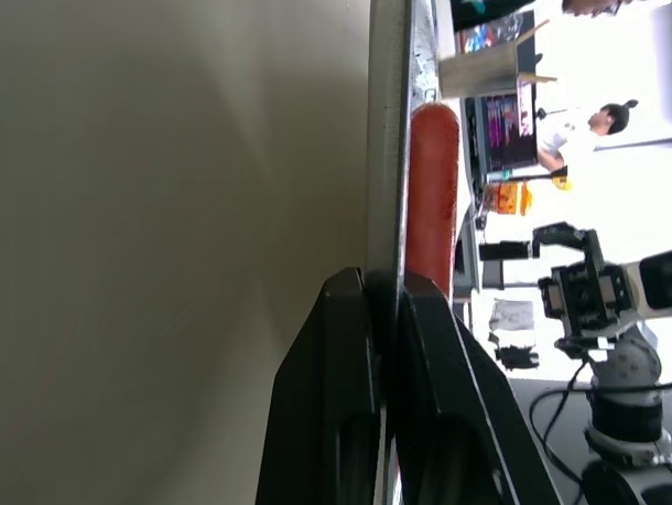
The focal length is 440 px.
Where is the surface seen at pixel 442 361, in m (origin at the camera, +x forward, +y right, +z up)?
(0.063, 0.015, -0.016)

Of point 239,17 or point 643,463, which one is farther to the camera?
point 643,463

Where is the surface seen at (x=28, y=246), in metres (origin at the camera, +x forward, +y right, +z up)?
(0.060, -0.043, 0.001)

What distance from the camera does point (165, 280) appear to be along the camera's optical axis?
0.082 m

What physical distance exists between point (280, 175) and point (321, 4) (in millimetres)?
64

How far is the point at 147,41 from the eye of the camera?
7.9cm

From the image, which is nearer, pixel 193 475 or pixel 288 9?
pixel 193 475

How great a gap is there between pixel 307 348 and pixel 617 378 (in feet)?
1.430

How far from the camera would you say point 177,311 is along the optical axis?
84 millimetres

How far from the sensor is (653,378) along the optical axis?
0.388 meters

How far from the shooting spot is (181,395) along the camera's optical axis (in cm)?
8.4

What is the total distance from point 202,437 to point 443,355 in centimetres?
5.3

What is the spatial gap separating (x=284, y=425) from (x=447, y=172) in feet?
0.225

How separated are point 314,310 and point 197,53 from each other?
60 mm

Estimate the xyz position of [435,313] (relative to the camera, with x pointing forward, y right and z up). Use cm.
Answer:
(7.0, 1.6, -1.0)

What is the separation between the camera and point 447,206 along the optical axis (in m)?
0.103

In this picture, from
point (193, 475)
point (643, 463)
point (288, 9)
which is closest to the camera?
point (193, 475)

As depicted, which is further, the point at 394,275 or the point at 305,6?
the point at 305,6

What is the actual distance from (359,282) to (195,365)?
0.037 m

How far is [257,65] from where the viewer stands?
0.110 m

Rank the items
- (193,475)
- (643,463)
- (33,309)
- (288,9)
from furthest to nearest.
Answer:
(643,463)
(288,9)
(193,475)
(33,309)

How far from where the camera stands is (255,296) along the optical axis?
105 millimetres

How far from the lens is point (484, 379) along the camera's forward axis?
6.5 cm
